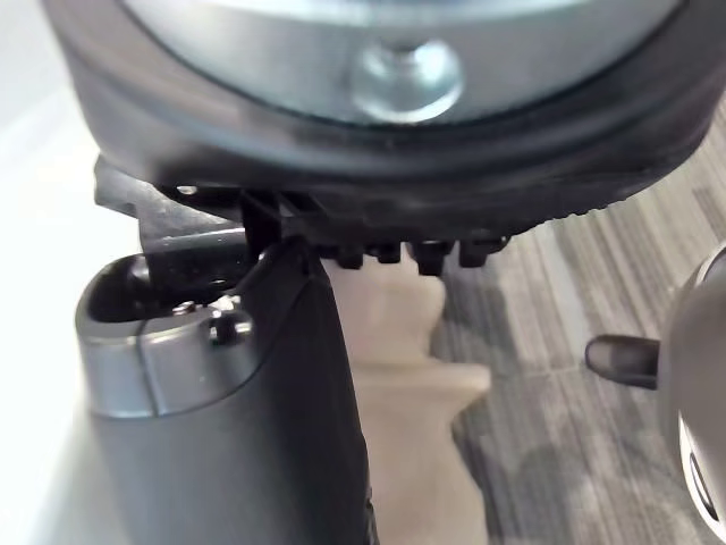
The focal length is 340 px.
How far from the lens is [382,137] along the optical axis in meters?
0.048

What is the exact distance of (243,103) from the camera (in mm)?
46

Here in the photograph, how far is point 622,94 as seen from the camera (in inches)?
1.67

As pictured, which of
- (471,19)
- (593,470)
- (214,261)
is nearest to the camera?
(471,19)

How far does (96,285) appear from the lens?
0.178 feet

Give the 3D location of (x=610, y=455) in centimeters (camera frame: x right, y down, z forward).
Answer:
(35.9, 26.7, 50.9)

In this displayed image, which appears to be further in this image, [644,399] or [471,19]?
[644,399]

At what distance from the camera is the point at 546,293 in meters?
0.597

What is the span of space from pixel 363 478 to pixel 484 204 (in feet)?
0.207

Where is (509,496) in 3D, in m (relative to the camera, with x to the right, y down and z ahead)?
(0.216, 0.338, 0.528)

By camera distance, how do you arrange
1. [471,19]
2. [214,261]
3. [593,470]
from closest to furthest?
[471,19]
[214,261]
[593,470]

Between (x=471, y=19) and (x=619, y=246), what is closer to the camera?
(x=471, y=19)

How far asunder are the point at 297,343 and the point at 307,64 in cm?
4.1

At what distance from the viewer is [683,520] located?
464 millimetres

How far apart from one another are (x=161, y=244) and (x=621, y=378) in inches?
25.52

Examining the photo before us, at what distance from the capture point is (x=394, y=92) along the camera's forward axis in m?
0.044

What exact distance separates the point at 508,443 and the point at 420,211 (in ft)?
1.962

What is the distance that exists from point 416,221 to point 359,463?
0.172 ft

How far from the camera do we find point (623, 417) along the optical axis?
0.520 metres

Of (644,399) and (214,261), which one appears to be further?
(644,399)

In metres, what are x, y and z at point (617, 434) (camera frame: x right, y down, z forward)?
(0.374, 0.237, 0.515)

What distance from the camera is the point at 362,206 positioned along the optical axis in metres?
0.062

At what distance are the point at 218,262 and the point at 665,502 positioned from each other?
0.691m
